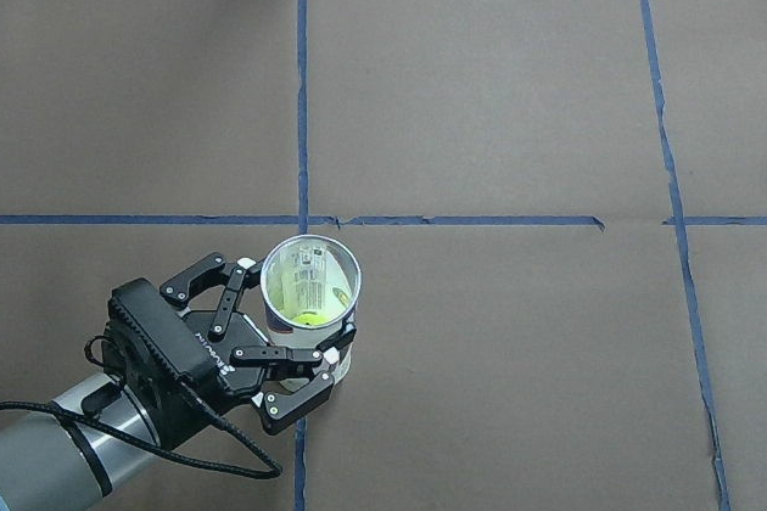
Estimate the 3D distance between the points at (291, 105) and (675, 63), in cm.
44.2
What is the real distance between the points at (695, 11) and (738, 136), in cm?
17.1
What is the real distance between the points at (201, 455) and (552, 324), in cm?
37.3
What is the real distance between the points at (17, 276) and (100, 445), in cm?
37.6
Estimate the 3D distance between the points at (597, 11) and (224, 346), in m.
0.658
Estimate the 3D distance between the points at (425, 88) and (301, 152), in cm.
16.3
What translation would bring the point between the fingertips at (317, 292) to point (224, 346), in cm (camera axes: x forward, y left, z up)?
-5.0, 6.8, -4.1
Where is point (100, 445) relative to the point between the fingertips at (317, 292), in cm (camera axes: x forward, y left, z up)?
-12.4, 14.0, -10.4
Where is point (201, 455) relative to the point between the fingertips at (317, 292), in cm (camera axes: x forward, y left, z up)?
13.8, 11.2, -15.2
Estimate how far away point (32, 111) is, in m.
0.940
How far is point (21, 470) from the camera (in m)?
0.532
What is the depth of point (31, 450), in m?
0.539
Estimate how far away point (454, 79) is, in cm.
96.5
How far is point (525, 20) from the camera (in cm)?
98.9
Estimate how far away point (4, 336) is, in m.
0.853
